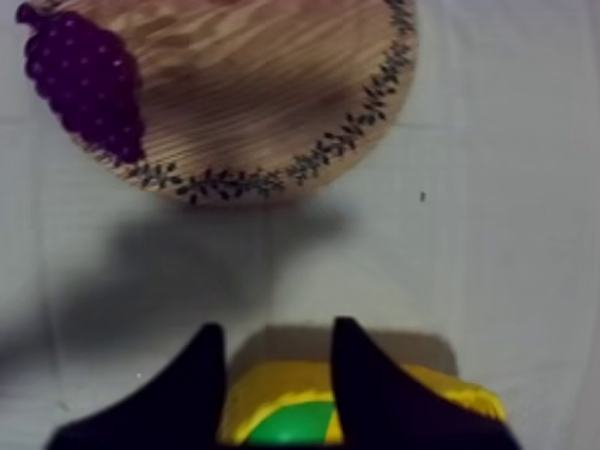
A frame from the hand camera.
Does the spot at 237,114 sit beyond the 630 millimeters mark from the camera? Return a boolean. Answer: false
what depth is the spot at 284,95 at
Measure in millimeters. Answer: approx. 332 millimeters
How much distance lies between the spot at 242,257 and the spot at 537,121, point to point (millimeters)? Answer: approx. 298 millimeters
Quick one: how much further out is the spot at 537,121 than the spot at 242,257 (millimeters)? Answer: approx. 52 millimeters
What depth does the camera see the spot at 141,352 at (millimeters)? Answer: approx. 329 millimeters
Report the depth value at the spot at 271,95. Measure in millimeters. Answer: approx. 330 millimeters
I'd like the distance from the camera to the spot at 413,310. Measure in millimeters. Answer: approx. 379 millimeters
